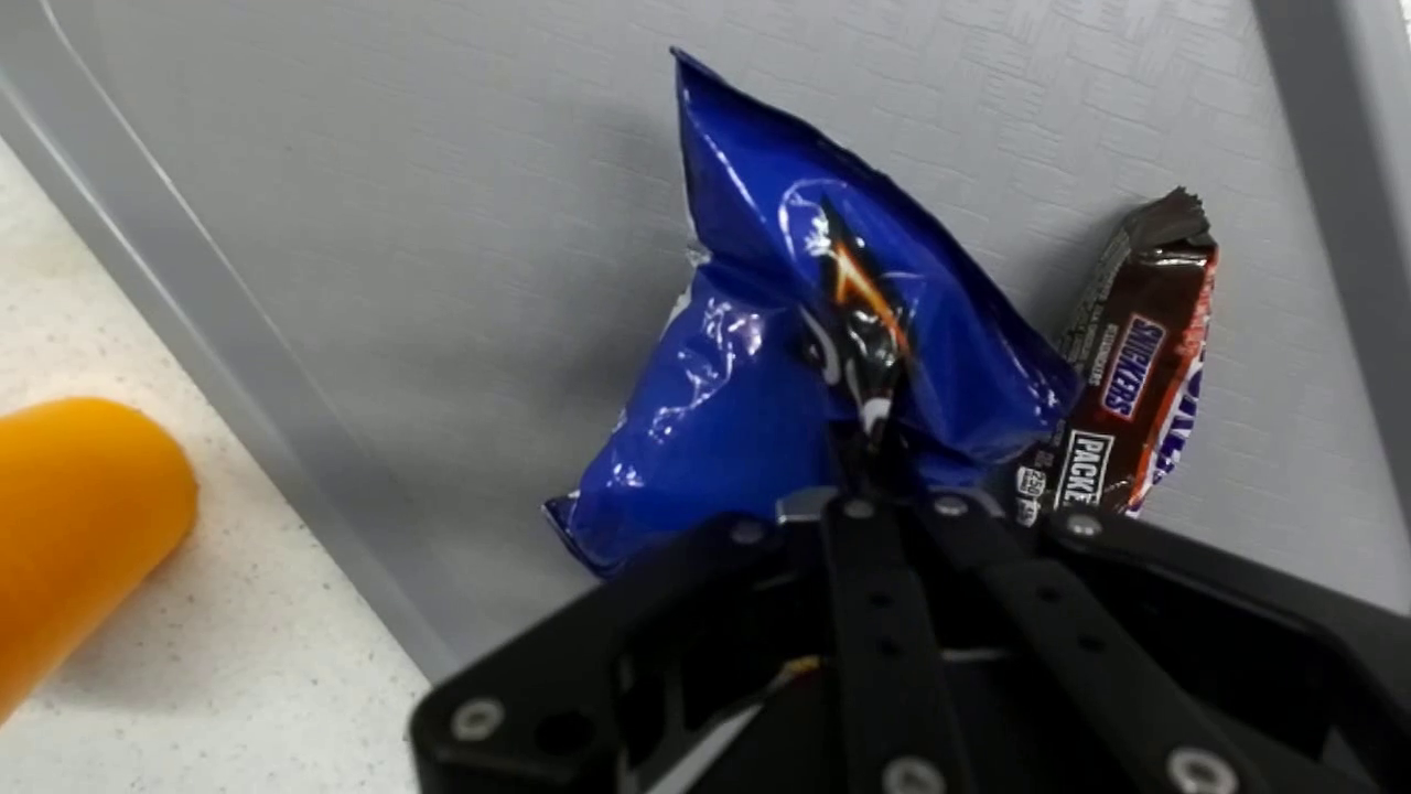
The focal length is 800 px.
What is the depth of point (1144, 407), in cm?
20.6
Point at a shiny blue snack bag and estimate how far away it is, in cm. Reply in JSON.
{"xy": [844, 321], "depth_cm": 14.0}
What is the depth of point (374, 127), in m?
0.212
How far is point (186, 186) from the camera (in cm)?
21.9
